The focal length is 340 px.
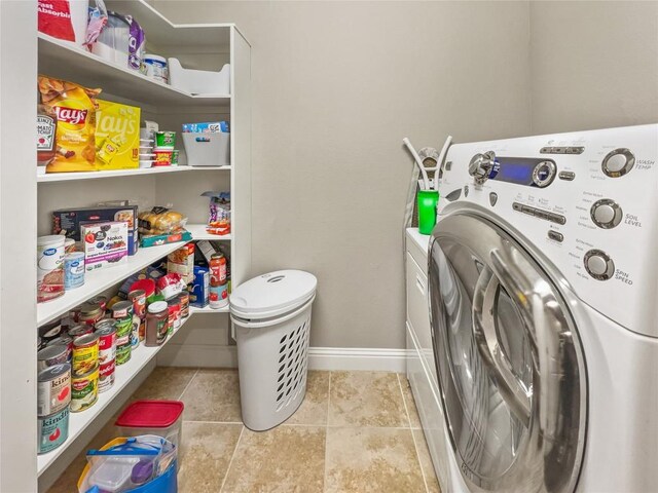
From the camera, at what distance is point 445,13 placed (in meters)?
1.71

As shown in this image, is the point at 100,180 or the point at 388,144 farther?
the point at 388,144

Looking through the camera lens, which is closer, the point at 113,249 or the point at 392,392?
the point at 113,249

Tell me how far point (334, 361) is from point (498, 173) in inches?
55.9

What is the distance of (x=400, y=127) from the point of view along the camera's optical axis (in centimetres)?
176

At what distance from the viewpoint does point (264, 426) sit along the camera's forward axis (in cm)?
146

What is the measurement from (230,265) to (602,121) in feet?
5.72

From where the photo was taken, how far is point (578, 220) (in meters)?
0.51

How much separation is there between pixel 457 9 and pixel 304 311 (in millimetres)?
1661

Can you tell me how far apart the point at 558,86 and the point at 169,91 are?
1768 millimetres

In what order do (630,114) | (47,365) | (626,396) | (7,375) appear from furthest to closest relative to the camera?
1. (630,114)
2. (47,365)
3. (7,375)
4. (626,396)

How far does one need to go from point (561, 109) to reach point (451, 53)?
0.58m

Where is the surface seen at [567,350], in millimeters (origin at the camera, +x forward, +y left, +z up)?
(491, -341, -150)

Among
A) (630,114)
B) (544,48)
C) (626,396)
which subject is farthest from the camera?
(544,48)

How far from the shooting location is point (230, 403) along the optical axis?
5.39 feet

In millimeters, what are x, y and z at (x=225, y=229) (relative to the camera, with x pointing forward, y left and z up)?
(1685, 508, 83)

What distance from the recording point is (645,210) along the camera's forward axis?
0.41 metres

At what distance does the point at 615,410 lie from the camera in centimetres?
44

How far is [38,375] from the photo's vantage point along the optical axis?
2.89 ft

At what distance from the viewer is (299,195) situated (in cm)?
181

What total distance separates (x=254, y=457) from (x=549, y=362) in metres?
1.22

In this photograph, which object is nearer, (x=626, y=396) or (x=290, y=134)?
(x=626, y=396)

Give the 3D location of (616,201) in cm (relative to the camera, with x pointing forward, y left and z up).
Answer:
(45, -38, 6)
